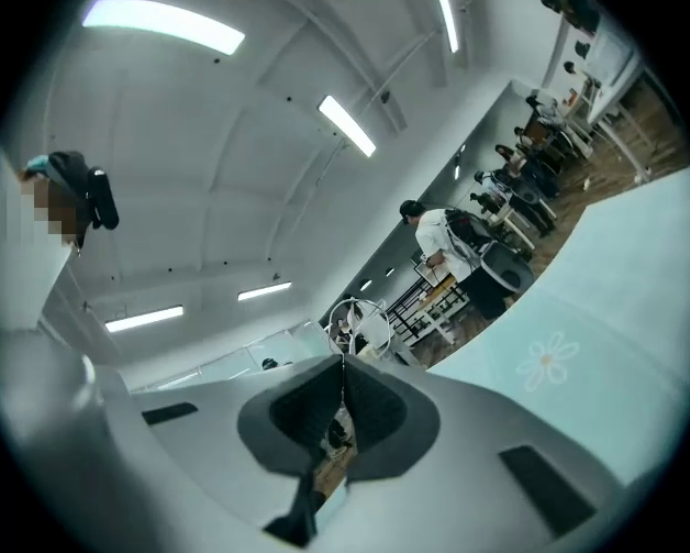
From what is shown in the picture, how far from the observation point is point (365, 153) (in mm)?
2069

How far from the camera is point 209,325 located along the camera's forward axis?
10.003 feet

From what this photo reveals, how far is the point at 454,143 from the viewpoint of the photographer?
2.31 meters

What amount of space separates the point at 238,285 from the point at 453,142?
5.48m

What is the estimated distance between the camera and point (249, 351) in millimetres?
3125

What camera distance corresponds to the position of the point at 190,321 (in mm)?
2863

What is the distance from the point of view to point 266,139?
1802 mm

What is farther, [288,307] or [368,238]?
[288,307]

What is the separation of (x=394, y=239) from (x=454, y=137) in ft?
12.97

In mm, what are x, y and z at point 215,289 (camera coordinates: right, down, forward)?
(-2830, 294, 3093)

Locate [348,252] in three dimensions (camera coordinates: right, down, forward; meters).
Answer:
(0.090, -0.568, 3.859)

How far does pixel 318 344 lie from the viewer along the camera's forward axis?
399.9cm

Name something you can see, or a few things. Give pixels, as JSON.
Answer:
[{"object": "wire rims", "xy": [360, 319]}]

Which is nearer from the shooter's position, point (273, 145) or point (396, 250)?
point (273, 145)

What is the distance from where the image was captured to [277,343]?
353.1cm

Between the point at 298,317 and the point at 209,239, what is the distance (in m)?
2.90

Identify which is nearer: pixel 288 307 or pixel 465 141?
pixel 465 141

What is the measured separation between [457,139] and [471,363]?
12.608ft
